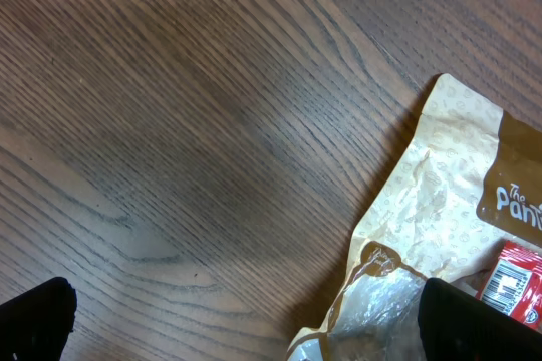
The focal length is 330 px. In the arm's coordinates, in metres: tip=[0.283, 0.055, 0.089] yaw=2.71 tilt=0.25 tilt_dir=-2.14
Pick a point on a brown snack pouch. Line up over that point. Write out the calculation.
Brown snack pouch: at (469, 196)
Where the gripper would land: (235, 202)
Gap right in the image ≈ 0.140 m
Gap up in the image ≈ 0.004 m
Image right, in the arm's axes = (cos(yaw), sin(yaw)) = (cos(2.71), sin(2.71)) = (-0.908, 0.418)
Image up, in the arm's axes = (-sin(yaw), cos(yaw)) = (-0.418, -0.908)
Move = gap right * image right + gap up * image up = 0.140 * (-0.908, 0.418) + 0.004 * (-0.418, -0.908) = (-0.129, 0.055) m
Goal = tip + move = (0.283, 0.055) + (-0.129, 0.055) = (0.154, 0.110) m
Length of the move = sqrt((-0.129)^2 + 0.055^2) = 0.140 m
Lined up before the move (within 0.02 m)? 0.140 >= 0.02, so no
